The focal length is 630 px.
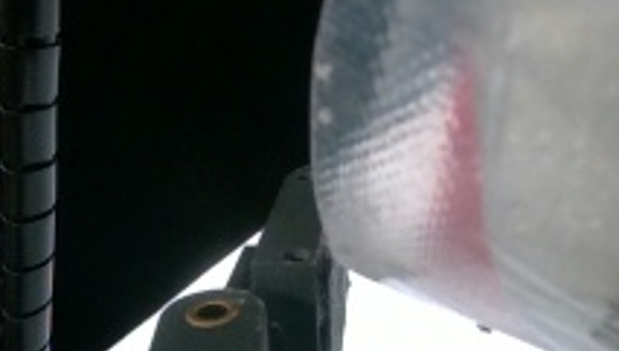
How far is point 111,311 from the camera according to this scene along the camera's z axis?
453 millimetres

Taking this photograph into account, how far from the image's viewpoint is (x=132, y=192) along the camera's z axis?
43.5cm

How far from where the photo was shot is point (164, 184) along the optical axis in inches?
17.41

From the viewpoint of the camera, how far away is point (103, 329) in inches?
17.86

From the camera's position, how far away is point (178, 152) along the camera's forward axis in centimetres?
43.9

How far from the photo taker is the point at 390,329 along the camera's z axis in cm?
32.9
